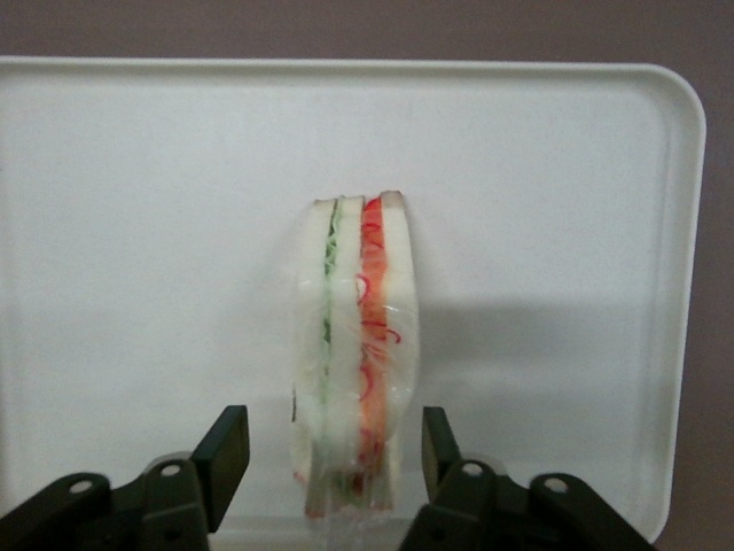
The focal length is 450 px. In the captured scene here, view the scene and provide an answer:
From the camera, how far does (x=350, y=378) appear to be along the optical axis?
0.17m

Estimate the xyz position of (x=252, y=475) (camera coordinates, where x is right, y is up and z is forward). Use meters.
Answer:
(-0.067, -0.110, 0.251)

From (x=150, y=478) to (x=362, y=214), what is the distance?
0.462 feet

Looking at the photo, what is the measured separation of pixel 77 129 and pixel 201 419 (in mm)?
167

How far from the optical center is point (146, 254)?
0.24 metres

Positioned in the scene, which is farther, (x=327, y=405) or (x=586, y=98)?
(x=586, y=98)

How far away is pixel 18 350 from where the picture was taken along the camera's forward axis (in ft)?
0.80

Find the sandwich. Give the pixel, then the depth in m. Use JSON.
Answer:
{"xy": [352, 343], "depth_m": 0.172}

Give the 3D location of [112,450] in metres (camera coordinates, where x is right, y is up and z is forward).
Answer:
(-0.145, -0.095, 0.249)

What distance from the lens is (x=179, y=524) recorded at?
0.09 m

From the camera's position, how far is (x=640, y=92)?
22.6 cm

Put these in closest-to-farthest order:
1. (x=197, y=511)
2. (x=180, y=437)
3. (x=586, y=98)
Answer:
(x=197, y=511)
(x=586, y=98)
(x=180, y=437)

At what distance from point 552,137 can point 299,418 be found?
185mm

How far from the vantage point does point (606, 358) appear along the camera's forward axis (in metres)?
0.24

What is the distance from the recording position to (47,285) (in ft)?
0.78

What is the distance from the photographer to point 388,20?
223 millimetres

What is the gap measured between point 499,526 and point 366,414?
7.5 cm

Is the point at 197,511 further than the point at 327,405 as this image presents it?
No
